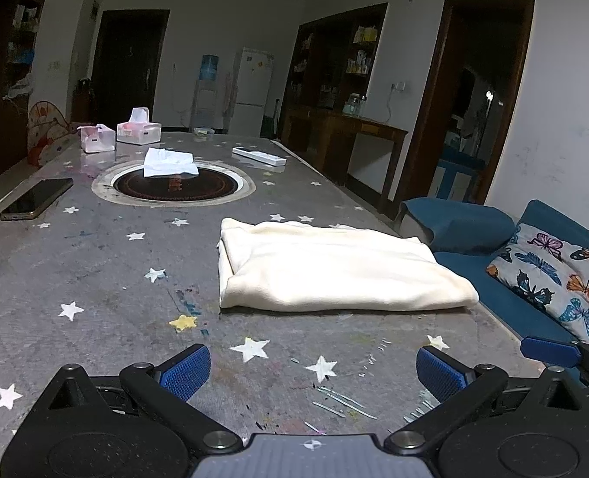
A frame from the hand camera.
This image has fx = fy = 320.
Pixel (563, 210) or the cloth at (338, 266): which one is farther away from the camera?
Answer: pixel (563, 210)
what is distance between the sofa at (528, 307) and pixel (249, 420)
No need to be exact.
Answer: approximately 129 cm
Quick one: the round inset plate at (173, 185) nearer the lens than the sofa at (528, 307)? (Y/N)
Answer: Y
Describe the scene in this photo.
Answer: A grey table decorated with small stars stretches across a room, with a folded cream cloth lying on it in front of a gripper with blue pads. Further back on the table are a round dark inset, a white tissue and some tissue boxes. A blue sofa with a butterfly-patterned cushion is on the right, and a fridge and a water dispenser stand at the back of the room.
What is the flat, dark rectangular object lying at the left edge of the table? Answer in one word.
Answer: Phone
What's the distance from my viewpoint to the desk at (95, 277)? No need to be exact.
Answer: approximately 27 cm
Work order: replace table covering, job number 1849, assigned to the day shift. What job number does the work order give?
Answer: Job number 1849
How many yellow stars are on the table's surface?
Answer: There is one yellow star.
